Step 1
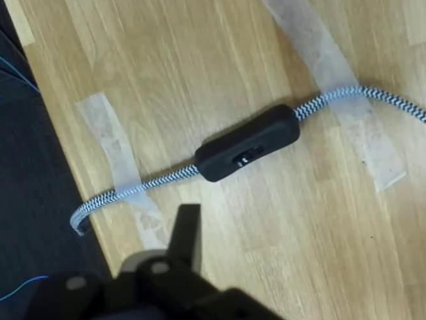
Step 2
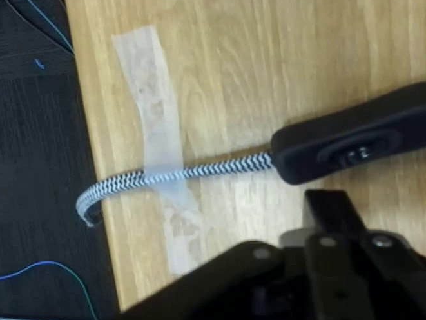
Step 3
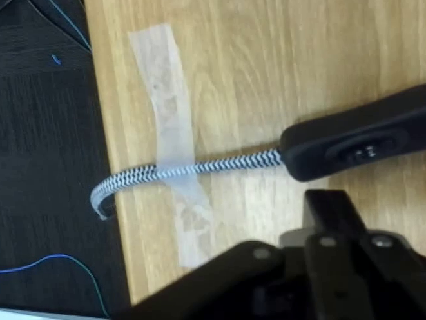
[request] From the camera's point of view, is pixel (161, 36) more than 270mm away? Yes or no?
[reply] No.
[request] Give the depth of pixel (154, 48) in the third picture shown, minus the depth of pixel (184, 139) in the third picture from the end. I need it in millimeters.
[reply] -78mm.
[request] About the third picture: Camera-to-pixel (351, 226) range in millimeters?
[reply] 137mm.
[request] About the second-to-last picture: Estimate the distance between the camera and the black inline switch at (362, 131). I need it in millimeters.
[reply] 141mm.
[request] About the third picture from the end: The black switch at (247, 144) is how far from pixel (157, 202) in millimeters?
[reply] 77mm.
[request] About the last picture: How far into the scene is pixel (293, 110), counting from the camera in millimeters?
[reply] 175mm.
